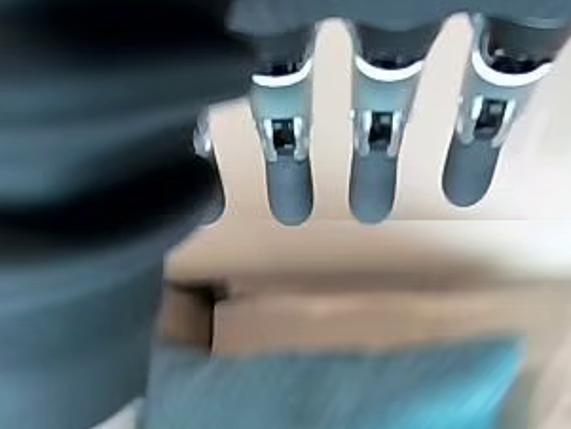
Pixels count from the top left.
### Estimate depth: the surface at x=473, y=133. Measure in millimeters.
166 millimeters

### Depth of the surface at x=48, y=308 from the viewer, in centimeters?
5.0 centimeters

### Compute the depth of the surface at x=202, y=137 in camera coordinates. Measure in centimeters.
7.2 centimeters

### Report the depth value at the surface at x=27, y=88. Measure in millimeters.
46 millimeters

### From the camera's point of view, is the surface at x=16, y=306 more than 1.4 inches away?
yep

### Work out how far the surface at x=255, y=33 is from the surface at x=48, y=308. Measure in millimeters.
55 millimeters

